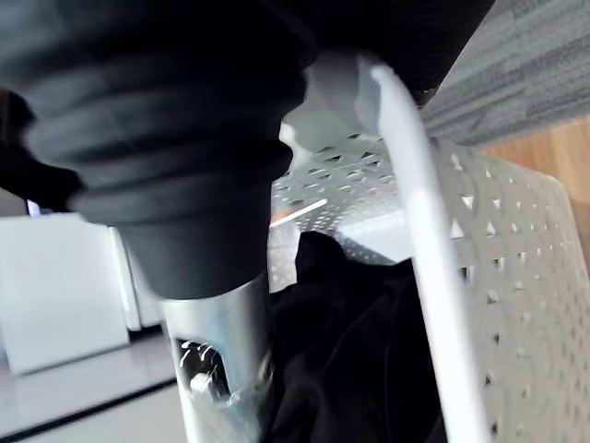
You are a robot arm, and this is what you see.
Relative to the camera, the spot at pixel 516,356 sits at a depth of 6.1 centimeters.
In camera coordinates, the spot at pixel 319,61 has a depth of 6.4 centimeters.
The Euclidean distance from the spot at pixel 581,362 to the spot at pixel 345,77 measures 12.1 centimeters.
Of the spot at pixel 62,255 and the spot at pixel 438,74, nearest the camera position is the spot at pixel 438,74.
